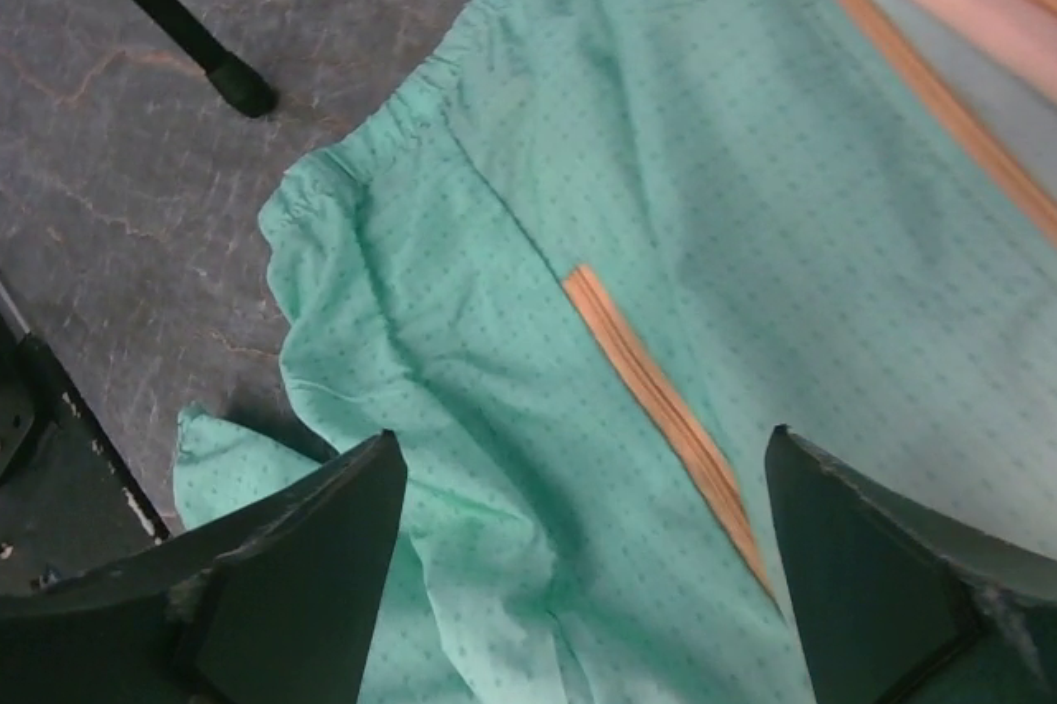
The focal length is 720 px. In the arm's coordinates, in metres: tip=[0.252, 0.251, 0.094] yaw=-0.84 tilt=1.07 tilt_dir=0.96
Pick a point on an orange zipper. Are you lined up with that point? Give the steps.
Orange zipper: at (645, 381)
Going straight down, the gripper lands at: (685, 455)
Offset right in the picture ≈ -0.013 m
Offset up in the picture ≈ 0.023 m
Picture right, in the arm's axes = (cos(yaw), sin(yaw)) = (cos(-0.84), sin(-0.84)) = (0.667, -0.745)
Picture up, in the arm's axes = (-sin(yaw), cos(yaw)) = (0.745, 0.667)
Move = offset right * picture right + offset up * picture up = -0.013 * (0.667, -0.745) + 0.023 * (0.745, 0.667) = (0.008, 0.025) m
New position = tip + move = (0.252, 0.251) + (0.008, 0.025) = (0.260, 0.276) m
Length of the move = sqrt(0.008^2 + 0.025^2) = 0.026 m
Lined up (within 0.02 m)? 0.026 >= 0.02, so no
